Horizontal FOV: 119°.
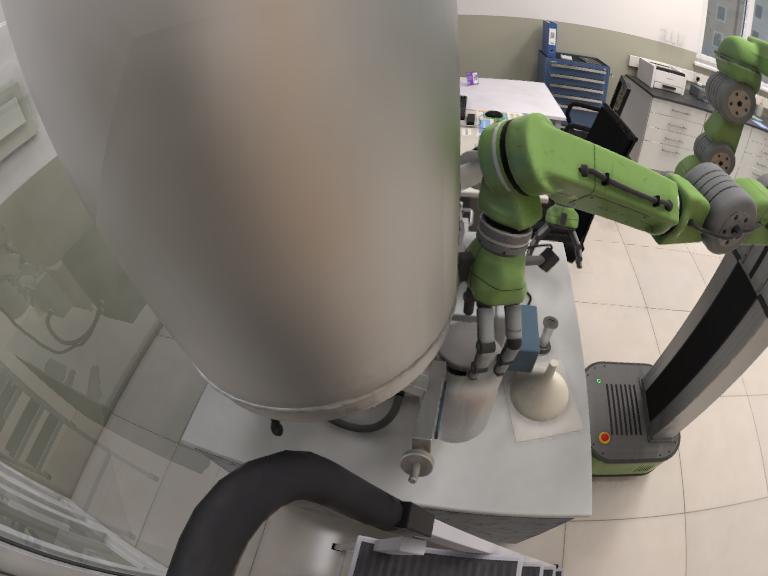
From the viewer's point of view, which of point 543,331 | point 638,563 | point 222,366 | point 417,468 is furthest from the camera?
point 638,563

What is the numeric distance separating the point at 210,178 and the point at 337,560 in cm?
151.5

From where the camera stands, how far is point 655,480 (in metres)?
1.165

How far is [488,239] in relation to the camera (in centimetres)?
37.1

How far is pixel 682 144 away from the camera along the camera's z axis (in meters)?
2.381

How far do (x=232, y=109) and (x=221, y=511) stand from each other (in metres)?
0.197

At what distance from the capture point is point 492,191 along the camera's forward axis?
34.5 centimetres

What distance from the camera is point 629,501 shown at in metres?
1.137

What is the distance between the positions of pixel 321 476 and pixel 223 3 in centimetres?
26.6

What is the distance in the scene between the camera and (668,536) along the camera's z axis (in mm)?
974

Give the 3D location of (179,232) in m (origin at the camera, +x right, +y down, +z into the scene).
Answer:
(-0.082, -0.022, 0.132)

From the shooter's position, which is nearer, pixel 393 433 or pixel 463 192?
pixel 393 433

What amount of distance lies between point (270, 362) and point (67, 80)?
0.560 feet

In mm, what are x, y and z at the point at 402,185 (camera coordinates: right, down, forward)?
(8, -45, 159)

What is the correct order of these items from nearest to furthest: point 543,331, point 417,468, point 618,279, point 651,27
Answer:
point 417,468
point 543,331
point 618,279
point 651,27

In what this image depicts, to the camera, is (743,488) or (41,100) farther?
(743,488)

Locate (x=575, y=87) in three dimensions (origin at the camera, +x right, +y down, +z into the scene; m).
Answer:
(1.652, -1.730, 2.575)

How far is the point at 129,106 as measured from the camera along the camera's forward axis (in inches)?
3.65

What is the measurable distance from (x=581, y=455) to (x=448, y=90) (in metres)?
0.817

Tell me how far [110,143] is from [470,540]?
1.830 ft

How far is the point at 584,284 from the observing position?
79.04 inches

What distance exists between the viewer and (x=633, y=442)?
1.100 m
